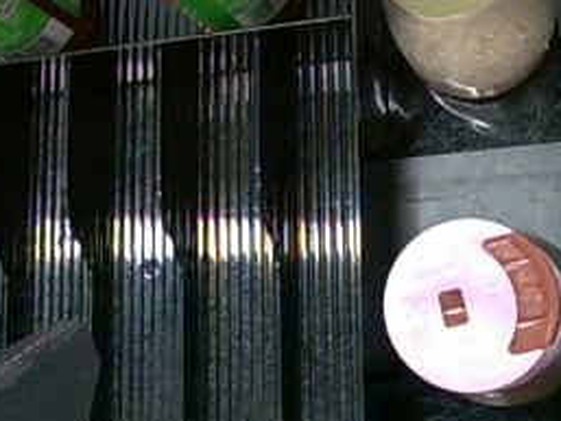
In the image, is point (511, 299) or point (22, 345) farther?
point (511, 299)

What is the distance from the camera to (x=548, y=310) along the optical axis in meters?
0.22

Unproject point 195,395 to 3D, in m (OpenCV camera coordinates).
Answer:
(-0.035, 0.077, 0.357)

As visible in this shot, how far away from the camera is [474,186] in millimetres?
334

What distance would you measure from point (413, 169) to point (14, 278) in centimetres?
18.3

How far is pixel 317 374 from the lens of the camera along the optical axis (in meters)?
0.34

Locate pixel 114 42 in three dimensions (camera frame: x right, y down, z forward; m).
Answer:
(-0.074, -0.076, 0.396)

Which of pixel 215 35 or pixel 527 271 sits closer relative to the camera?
pixel 527 271

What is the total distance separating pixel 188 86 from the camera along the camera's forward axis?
0.37 metres

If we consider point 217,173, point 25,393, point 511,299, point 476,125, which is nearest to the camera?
point 25,393

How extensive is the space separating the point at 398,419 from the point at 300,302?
0.200 feet

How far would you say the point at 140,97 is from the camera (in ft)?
1.25

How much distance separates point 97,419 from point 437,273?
0.20 meters

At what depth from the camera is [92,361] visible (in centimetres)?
15.3

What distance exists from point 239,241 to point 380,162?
6.8 cm

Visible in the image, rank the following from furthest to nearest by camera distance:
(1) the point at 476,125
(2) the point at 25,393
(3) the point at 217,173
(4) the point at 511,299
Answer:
(3) the point at 217,173, (1) the point at 476,125, (4) the point at 511,299, (2) the point at 25,393

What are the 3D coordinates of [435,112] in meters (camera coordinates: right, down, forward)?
(0.063, -0.039, 0.343)

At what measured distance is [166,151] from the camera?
14.58 inches

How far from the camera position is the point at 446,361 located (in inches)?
8.79

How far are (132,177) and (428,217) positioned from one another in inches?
5.14

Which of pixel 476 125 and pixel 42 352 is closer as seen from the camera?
pixel 42 352

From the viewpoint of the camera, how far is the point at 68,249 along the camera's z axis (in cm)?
38.4

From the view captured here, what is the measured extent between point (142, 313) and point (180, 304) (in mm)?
18
